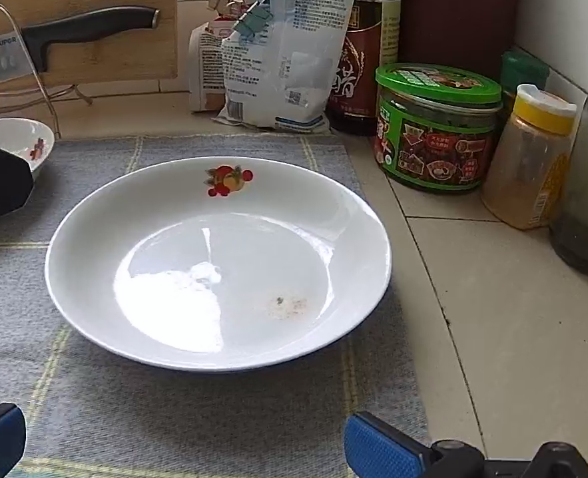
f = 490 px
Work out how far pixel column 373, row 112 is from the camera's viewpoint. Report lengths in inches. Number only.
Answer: 17.4
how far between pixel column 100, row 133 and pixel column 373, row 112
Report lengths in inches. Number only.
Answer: 10.0
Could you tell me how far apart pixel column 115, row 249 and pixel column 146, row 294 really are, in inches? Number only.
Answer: 1.6
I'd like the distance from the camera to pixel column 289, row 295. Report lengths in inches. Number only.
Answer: 10.3
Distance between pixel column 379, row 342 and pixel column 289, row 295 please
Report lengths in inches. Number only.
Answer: 2.1
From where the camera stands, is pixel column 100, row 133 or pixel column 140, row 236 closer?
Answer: pixel column 140, row 236
